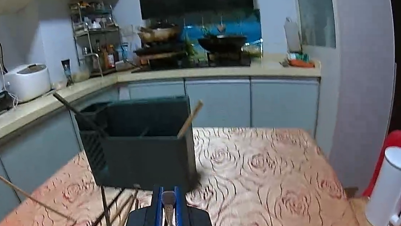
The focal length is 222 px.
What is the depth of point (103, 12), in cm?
154.2
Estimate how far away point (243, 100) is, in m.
1.13
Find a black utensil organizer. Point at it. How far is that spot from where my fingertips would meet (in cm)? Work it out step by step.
Where the fingertips would meet: at (170, 199), depth ≈ 12.9 cm
Black utensil organizer: at (141, 153), depth ≈ 38.3 cm
Ahead = object depth - fingertip depth = 38.3 - 12.9 = 25.4 cm
Right of the fingertips ≈ -4.7 cm
Down from the fingertips ≈ -0.9 cm
Total distance = √(ahead² + right² + down²) = √(25.4² + (-4.7)² + (-0.9)²) = 25.8 cm
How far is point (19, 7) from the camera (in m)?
1.07
